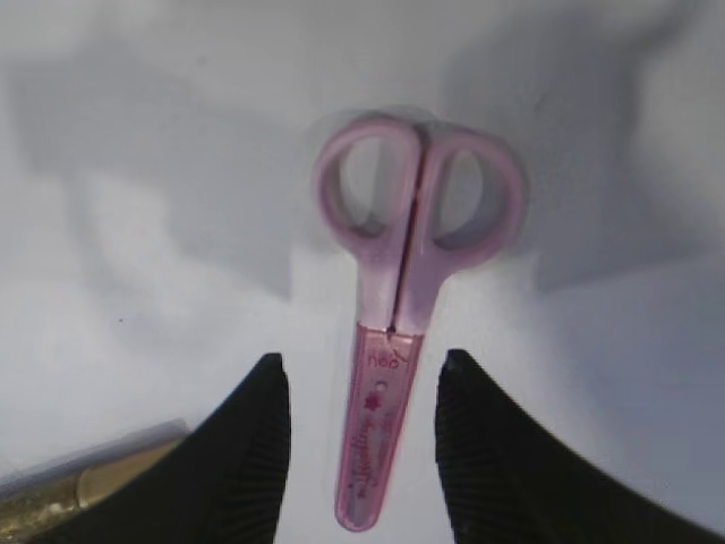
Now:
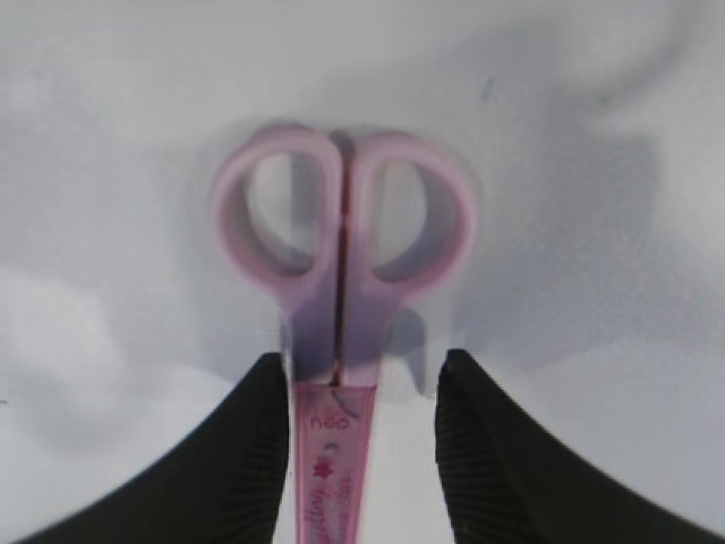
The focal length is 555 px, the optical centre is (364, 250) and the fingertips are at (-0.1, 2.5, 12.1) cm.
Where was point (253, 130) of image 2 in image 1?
[352, 118]
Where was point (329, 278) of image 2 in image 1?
[398, 242]
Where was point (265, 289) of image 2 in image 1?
[347, 247]
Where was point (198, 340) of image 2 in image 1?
[287, 276]
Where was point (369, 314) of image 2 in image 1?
[426, 276]
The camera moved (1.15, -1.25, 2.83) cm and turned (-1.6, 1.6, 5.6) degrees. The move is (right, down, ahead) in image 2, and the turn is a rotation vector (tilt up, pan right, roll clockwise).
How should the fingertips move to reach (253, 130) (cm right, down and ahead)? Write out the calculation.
Same point in image 1: (352, 118)
Lens distortion: small
With the camera's turn undone = (352, 118) rotated by (1.6, -1.6, -5.6) degrees = (323, 104)
Parallax in x = 323 - 253 = 70 px
Pixels from centre = 323 - 364 = -41 px
Depth = (focal length * move right - pixels from centre * move ahead) / parallax = (555 * 1.15 - (-41) * 2.83) / 70 = (638.25 - (-116.03)) / 70 = 754.28 / 70 = 10.8 cm
Right of the camera = (x - centre x) * depth / focal length = (253 - 364) * 10.8 / 555 = -2.2 cm
Down from the camera = (y - centre y) * depth / focal length = (130 - 250) * 10.8 / 555 = -2.3 cm
From the fingertips = (right, down, depth) - fingertips = (-2.2, -2.3, 10.8) - (-0.1, 2.5, 12.1) = (-2.1, -4.8, -1.3) cm
If I closed now, would that point be between the fingertips? no
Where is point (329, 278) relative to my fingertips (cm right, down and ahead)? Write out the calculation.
Same point in image 1: (398, 242)
Lens distortion: small
With the camera's turn undone = (398, 242) rotated by (1.6, -1.6, -5.6) degrees = (381, 224)
Parallax in y = 224 - 278 = -54 px
Pixels from centre = 224 - 250 = -26 px
Depth = (focal length * move down - pixels from centre * move ahead) / parallax = (555 * (-1.25) - (-26) * 2.83) / (-54) = (-693.75 - (-73.58)) / (-54) = -620.17 / (-54) = 11.5 cm
Right of the camera = (x - centre x) * depth / focal length = (329 - 364) * 11.5 / 555 = -0.7 cm
Down from the camera = (y - centre y) * depth / focal length = (278 - 250) * 11.5 / 555 = 0.6 cm
From the fingertips = (right, down, depth) - fingertips = (-0.7, 0.6, 11.5) - (-0.1, 2.5, 12.1) = (-0.6, -1.9, -0.6) cm
If I closed now, would that point be between the fingertips? no
